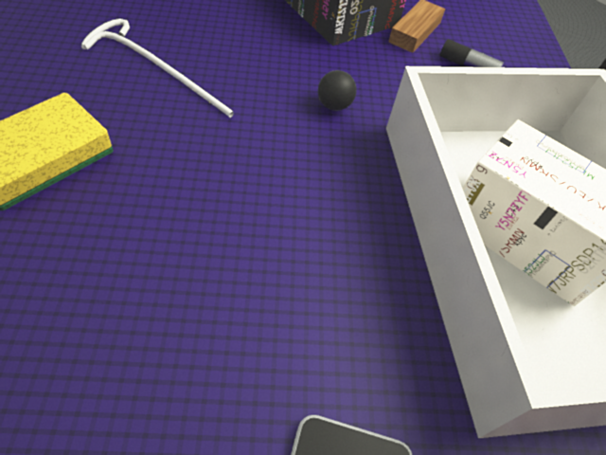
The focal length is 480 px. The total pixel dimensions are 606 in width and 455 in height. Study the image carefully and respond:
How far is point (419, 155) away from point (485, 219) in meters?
0.076

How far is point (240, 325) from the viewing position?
0.352m

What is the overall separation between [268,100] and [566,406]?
377 millimetres

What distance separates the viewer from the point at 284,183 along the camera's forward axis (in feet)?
1.430

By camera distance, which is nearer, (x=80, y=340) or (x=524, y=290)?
(x=80, y=340)

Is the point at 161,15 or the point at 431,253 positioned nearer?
the point at 431,253

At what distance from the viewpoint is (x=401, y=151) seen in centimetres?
45.1

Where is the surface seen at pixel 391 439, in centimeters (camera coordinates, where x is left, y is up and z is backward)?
(-5.8, -13.7, -30.9)

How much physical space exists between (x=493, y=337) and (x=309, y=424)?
5.12 inches

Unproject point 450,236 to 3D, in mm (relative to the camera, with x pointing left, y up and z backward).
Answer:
(-110, -7, -354)

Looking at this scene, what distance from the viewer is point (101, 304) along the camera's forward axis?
35.1 cm

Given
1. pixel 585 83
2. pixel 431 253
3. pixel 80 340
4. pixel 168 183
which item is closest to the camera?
pixel 80 340

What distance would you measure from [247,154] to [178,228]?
0.103m

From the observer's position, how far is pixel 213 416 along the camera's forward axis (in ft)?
1.030

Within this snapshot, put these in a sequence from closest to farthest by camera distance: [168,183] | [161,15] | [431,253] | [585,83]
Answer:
[431,253] → [168,183] → [585,83] → [161,15]

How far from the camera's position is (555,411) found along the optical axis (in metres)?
0.276

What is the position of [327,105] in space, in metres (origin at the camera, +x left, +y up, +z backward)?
(-0.025, 0.124, -0.484)

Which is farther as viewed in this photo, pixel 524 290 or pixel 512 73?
pixel 512 73

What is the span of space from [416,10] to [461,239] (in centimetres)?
38.1

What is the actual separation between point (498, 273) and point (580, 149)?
0.614 ft

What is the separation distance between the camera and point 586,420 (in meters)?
0.311

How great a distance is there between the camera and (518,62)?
0.585m

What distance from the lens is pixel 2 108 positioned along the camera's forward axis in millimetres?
456
